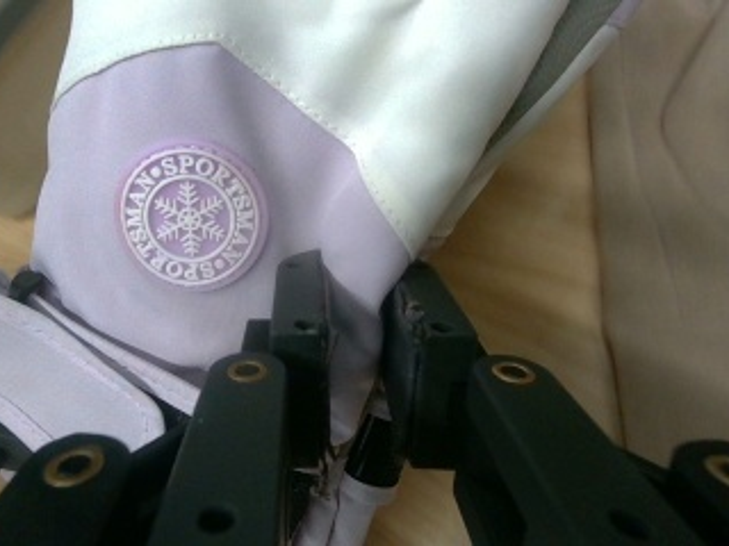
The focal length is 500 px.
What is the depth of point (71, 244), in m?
0.110
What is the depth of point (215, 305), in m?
0.105
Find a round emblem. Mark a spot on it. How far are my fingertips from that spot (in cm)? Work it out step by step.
Where the fingertips would meet: pixel (341, 310), depth ≈ 11.2 cm
Round emblem: pixel (190, 210), depth ≈ 9.8 cm
Ahead = object depth - fingertip depth = 9.8 - 11.2 = -1.4 cm
Right of the fingertips ≈ -3.1 cm
Down from the fingertips ≈ -2.1 cm
Distance = √(ahead² + right² + down²) = √((-1.4)² + (-3.1)² + (-2.1)²) = 4.0 cm
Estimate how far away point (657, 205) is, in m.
0.163
